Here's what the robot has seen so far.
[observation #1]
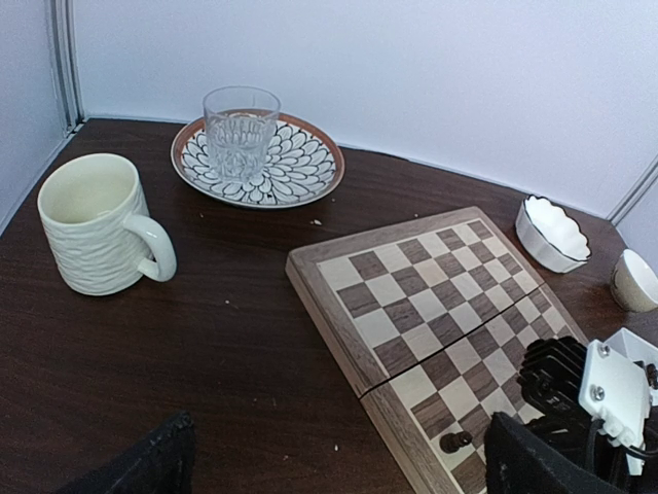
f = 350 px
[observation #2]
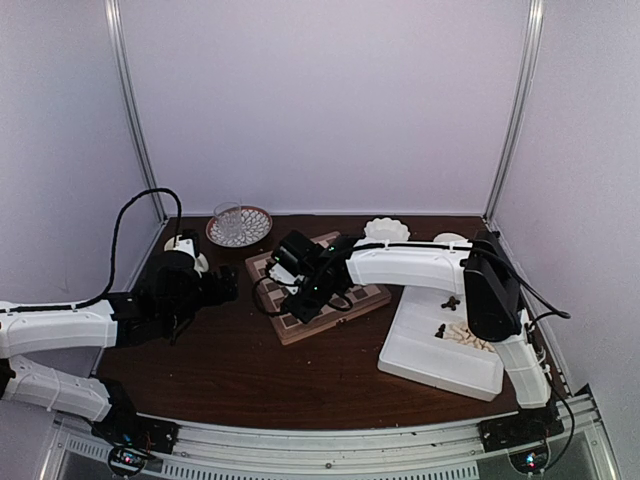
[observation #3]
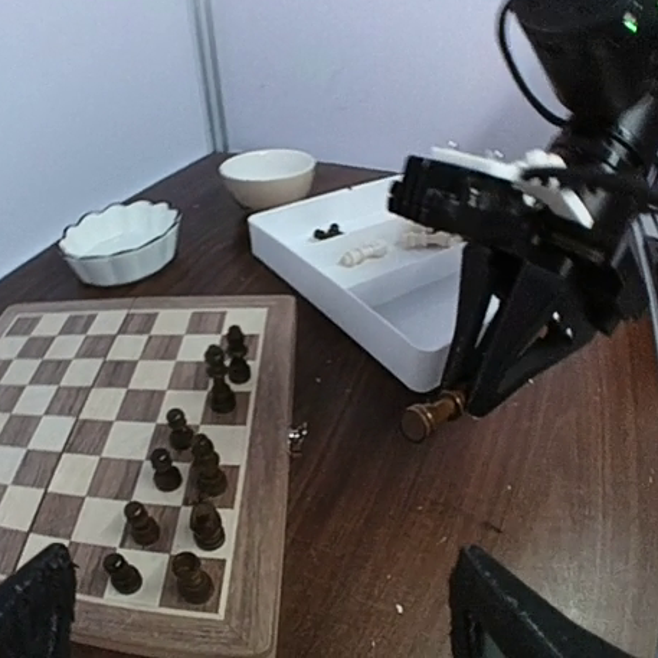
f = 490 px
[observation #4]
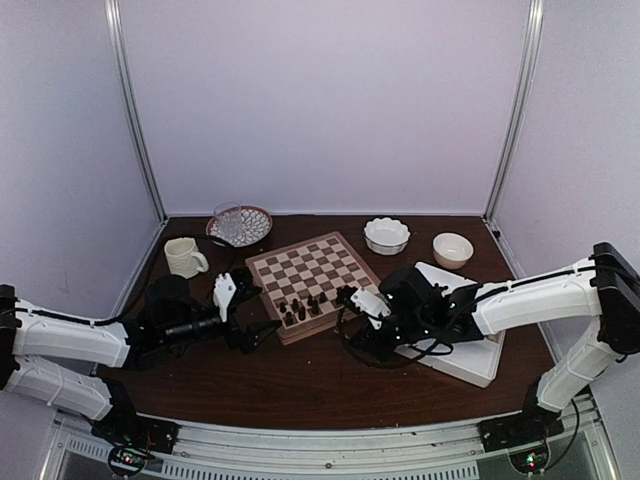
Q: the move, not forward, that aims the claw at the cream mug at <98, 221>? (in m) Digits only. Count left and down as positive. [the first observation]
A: [+0.174, -0.025]
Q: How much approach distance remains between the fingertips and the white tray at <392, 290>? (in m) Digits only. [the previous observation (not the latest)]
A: 0.337
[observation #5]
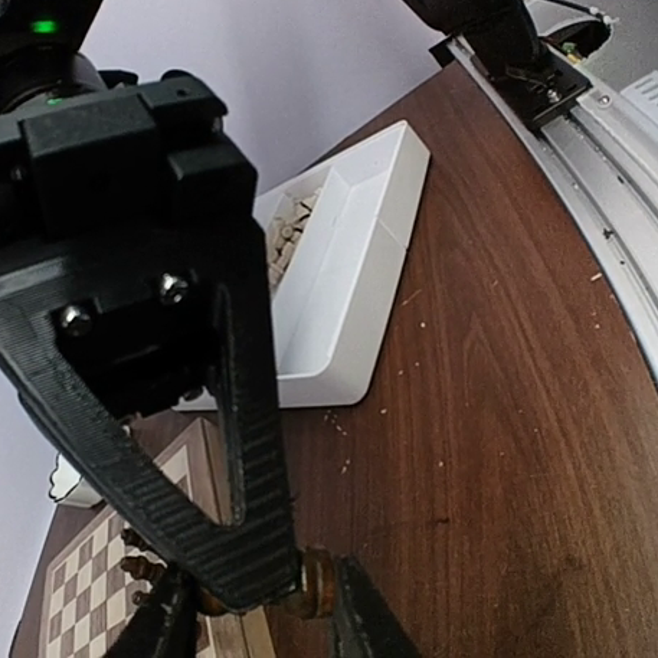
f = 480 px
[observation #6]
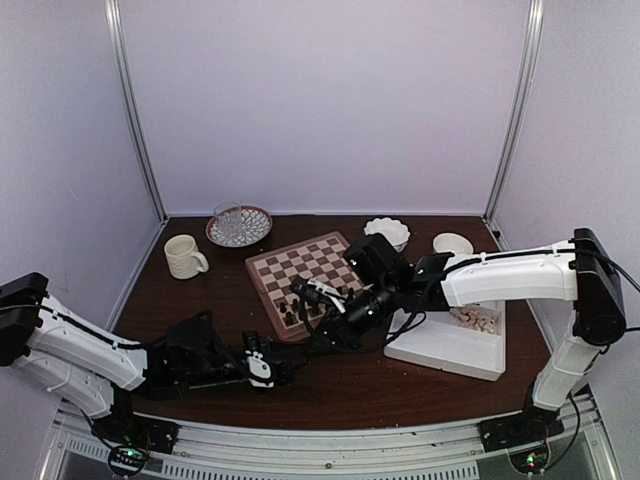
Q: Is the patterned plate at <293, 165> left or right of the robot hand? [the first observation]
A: left
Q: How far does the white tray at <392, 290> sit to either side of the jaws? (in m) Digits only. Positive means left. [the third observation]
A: -0.114
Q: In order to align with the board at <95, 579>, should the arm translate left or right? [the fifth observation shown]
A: left
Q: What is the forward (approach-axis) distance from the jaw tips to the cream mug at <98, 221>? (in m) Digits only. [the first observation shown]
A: 0.134
